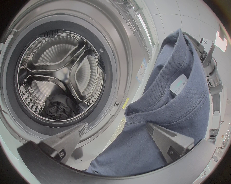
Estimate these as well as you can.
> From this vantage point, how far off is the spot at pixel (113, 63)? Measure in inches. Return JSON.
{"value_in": 6.3}
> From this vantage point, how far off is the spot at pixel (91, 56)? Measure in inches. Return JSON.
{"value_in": 14.9}
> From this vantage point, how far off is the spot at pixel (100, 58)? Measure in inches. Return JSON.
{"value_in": 7.0}
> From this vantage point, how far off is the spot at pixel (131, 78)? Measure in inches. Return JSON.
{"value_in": 9.6}
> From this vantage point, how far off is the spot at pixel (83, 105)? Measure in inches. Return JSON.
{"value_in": 15.5}
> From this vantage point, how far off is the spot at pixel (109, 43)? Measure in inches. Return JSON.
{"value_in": 5.2}
